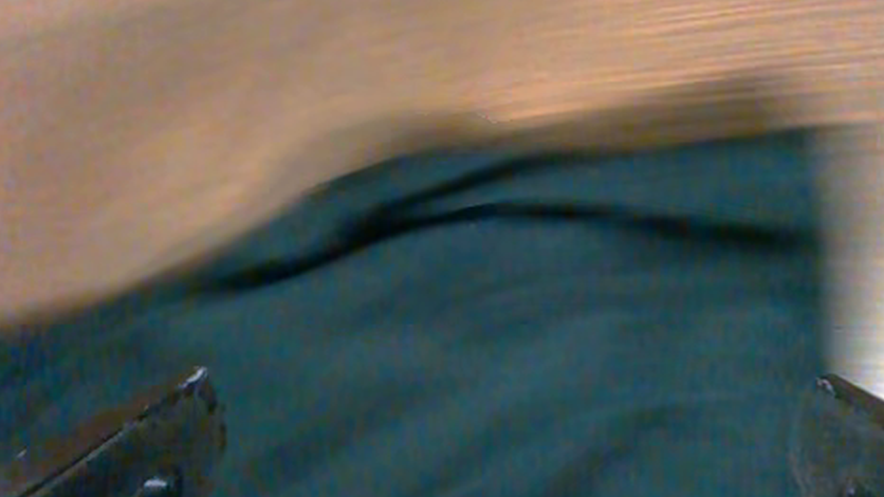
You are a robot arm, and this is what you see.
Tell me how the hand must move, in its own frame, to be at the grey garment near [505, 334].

0.1 cm left / 8.7 cm down / 12.5 cm forward

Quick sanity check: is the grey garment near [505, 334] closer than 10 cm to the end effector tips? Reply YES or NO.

NO

